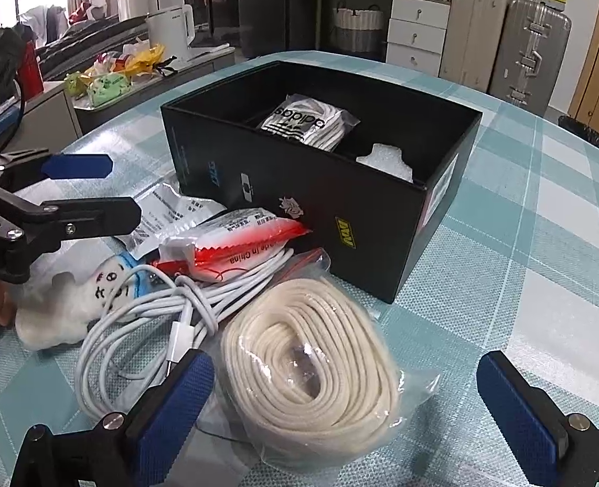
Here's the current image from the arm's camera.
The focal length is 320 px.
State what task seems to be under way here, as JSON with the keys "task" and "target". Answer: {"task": "apparently picking up an item from the table, perhaps to put it in the open black box", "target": "bagged coil of cream cord"}
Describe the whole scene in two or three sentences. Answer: A table with a teal and white checked cloth holds an open black box with a couple of items inside, and in front of it lie a bagged coil of cream cord, a looped white cable, some packets and a small plush-like toy. Black gripper jaws with blue pads reach in from the edges of the view. Behind the table are a grey suitcase, white drawers and a cluttered surface with plastic bags.
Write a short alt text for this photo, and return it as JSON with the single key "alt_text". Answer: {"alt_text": "Black gripper jaws with blue pads around a bagged coil of cream cord, beside a white cable, packets and an open black box on a checked tablecloth"}
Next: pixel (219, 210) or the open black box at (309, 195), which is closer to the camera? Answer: the open black box at (309, 195)
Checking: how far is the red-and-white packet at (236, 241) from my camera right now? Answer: 5.3 in
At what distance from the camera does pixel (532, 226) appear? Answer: 8.0 in
